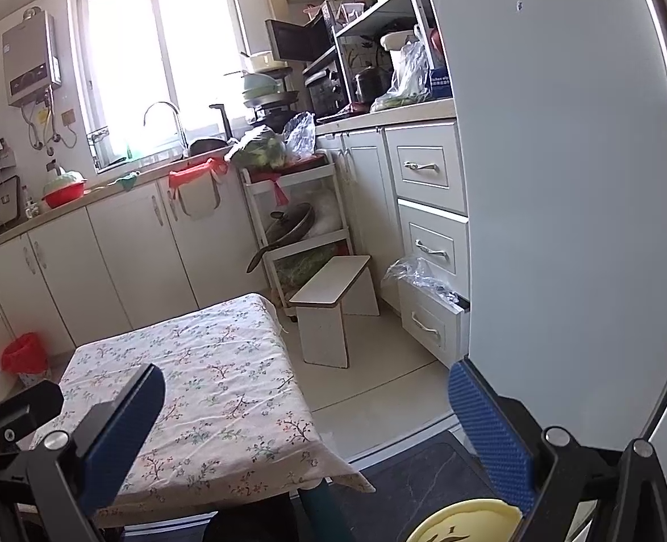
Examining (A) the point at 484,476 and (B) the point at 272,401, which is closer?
(B) the point at 272,401

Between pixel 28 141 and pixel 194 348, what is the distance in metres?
1.971

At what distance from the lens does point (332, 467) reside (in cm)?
36.2

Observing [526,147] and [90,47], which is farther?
[90,47]

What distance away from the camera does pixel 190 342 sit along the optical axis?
66.7cm

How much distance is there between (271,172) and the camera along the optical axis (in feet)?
4.254

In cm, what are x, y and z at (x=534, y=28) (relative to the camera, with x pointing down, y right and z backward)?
(-26.3, 22.8, -26.6)

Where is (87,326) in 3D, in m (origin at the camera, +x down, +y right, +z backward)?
(0.287, -1.229, -1.428)

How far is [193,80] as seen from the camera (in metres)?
1.768

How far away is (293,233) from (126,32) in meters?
1.780

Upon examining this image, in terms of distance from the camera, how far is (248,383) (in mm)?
513

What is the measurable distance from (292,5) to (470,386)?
230.8cm

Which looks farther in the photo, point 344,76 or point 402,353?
point 344,76

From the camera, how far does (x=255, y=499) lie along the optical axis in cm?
36.5

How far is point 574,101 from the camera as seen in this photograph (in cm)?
26.8

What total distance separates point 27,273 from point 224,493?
1645mm

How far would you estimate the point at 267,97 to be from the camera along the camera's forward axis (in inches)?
63.62
